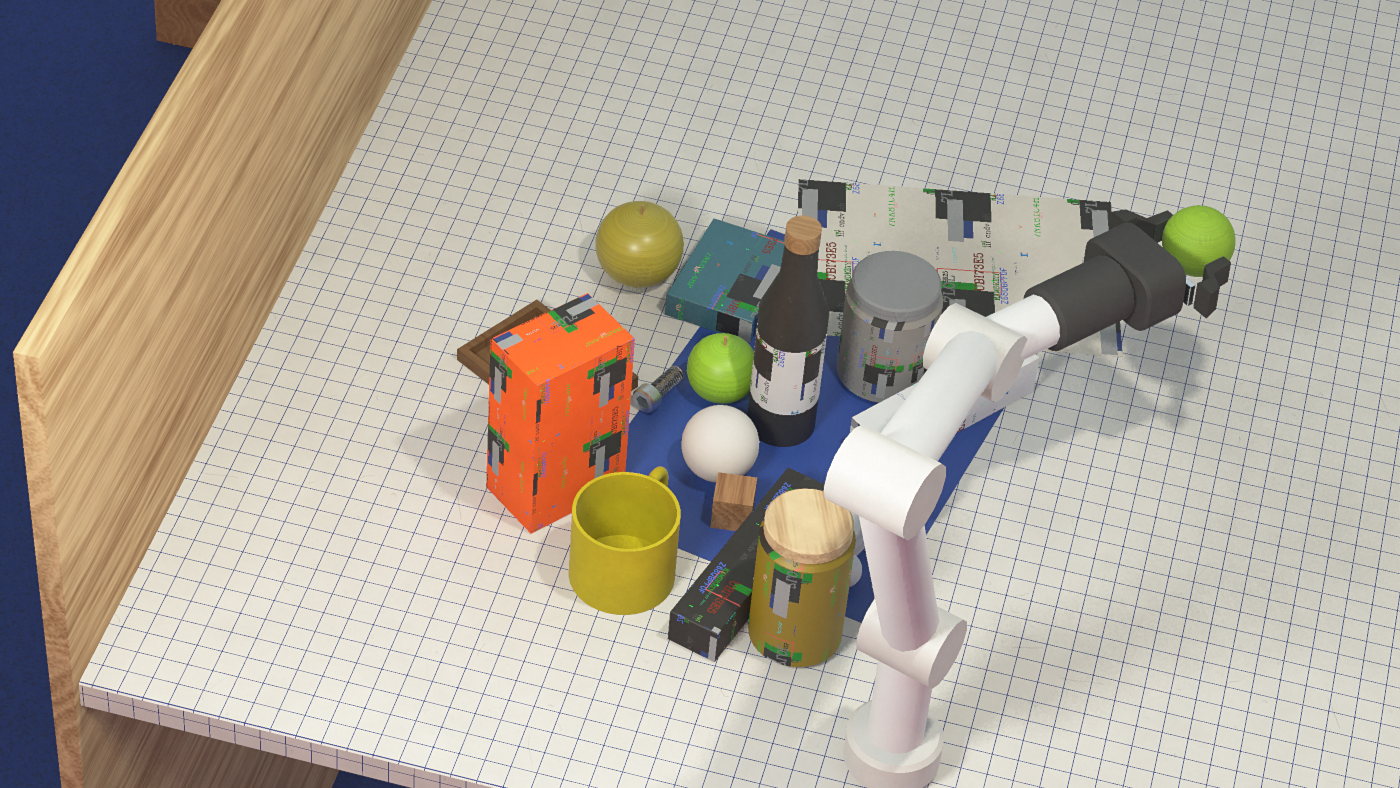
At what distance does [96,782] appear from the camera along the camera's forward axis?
2.795 m

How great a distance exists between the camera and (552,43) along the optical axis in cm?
328.9

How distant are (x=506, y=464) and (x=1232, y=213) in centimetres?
79.5

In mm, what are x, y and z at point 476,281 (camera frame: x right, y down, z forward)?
(-203, -102, 3042)

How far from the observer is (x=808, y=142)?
320.9cm

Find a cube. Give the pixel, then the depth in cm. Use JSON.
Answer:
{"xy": [732, 500], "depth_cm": 282.4}

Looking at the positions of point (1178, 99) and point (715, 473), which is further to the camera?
point (1178, 99)

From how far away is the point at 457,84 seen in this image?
3236 mm

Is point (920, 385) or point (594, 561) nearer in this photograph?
point (920, 385)

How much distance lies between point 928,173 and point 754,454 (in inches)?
17.94

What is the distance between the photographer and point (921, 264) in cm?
292.6

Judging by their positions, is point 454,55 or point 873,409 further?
point 454,55

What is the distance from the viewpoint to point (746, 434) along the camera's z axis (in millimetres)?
2847

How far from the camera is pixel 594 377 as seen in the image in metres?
2.746

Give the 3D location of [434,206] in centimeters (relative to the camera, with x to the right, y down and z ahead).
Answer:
(-24.6, -17.4, 311.0)

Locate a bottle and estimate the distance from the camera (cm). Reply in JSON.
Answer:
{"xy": [790, 342], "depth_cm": 283.0}

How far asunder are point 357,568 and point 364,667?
10.8 cm

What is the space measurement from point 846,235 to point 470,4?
481 mm

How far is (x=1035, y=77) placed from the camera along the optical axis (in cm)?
330.1
